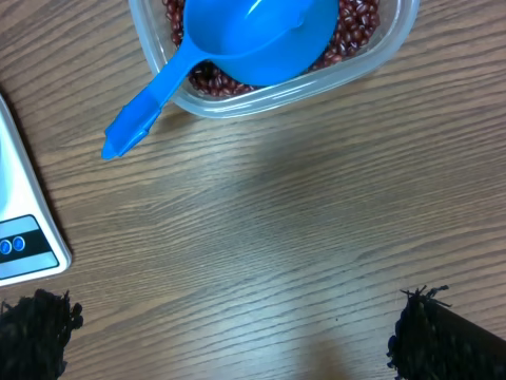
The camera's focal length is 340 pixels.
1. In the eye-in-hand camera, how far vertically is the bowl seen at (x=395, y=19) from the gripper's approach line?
up by 0.078 meters
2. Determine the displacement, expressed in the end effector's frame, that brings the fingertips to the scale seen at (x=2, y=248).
left by 0.216 meters / down by 0.108 meters / forward by 0.186 meters
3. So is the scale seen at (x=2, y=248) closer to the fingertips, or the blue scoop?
the blue scoop
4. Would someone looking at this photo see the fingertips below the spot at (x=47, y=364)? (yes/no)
no
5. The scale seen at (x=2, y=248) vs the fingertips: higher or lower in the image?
higher
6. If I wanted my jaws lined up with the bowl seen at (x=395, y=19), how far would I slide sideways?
right by 0.089 meters
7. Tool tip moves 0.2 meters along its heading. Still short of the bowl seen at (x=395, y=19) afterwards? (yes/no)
no
